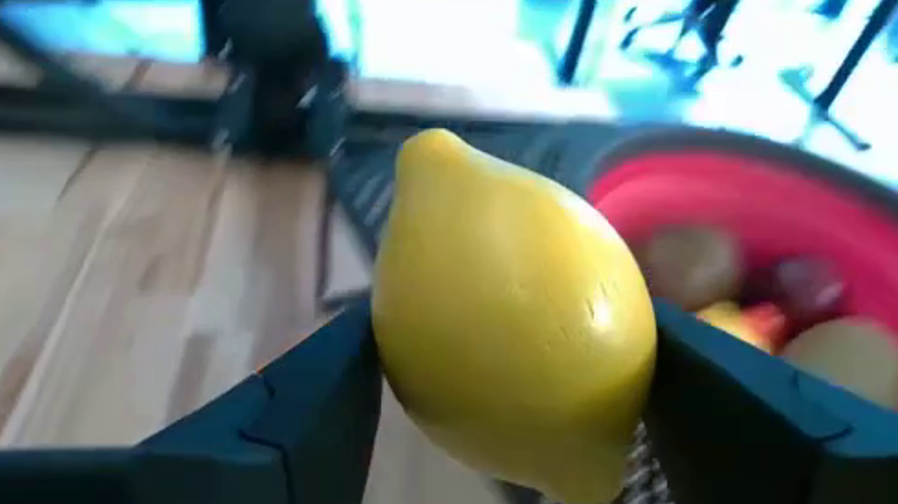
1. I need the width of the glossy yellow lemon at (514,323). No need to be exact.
0.05 m
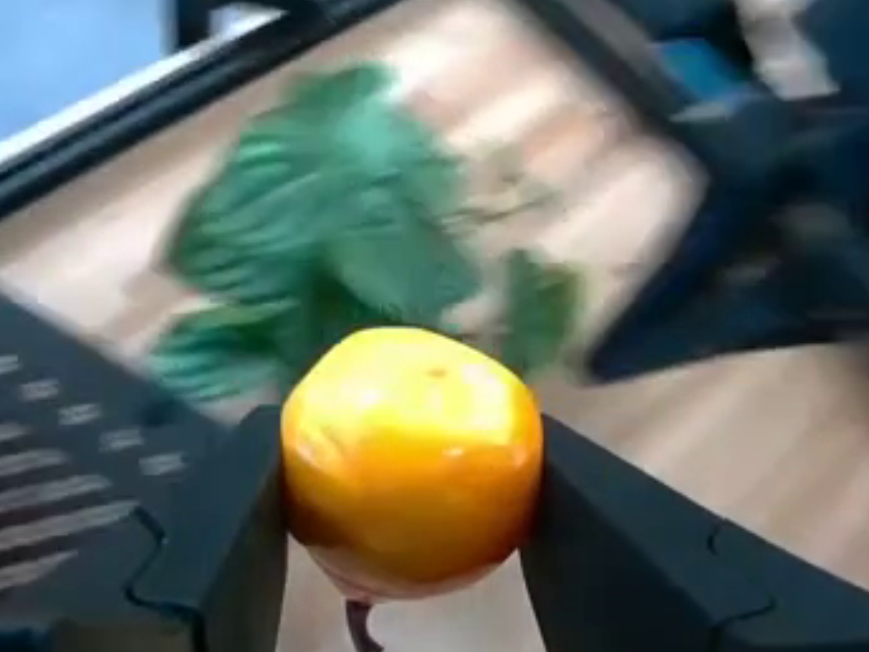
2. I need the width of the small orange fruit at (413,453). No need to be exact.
0.03 m
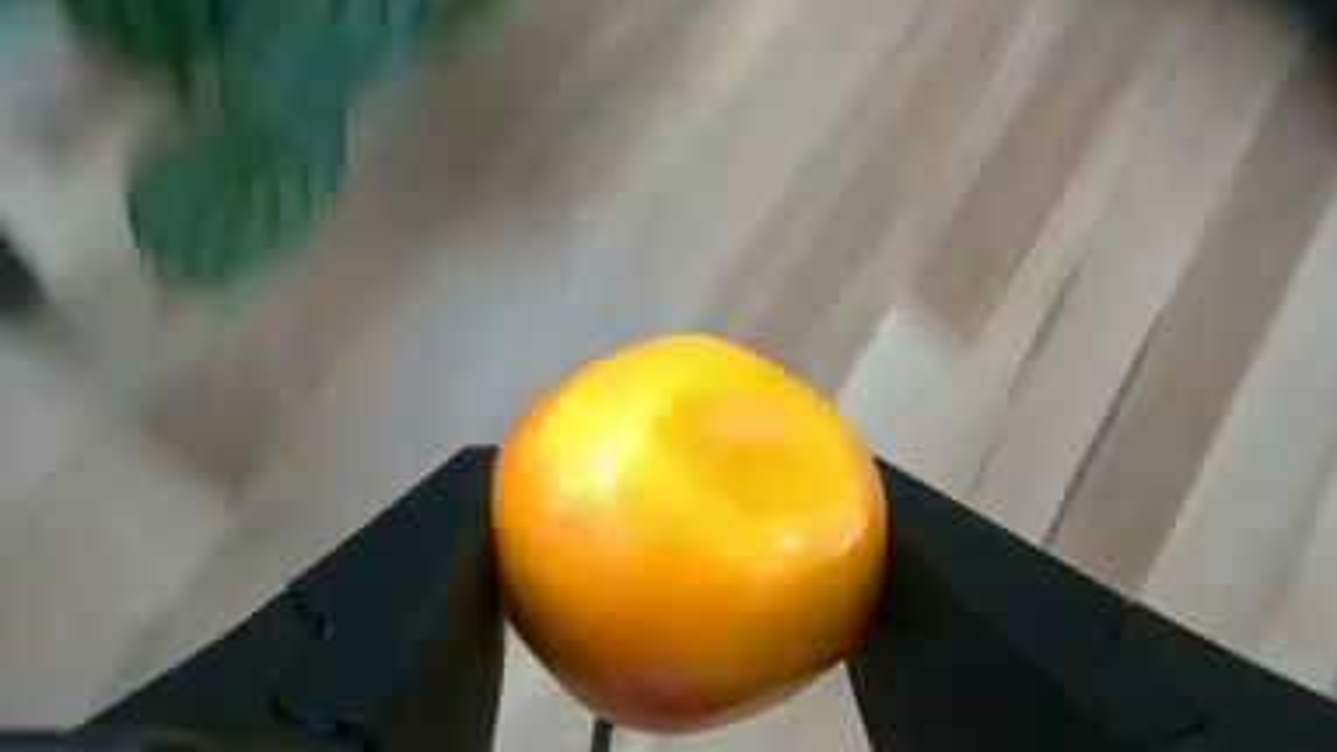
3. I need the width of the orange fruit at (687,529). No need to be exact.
0.03 m
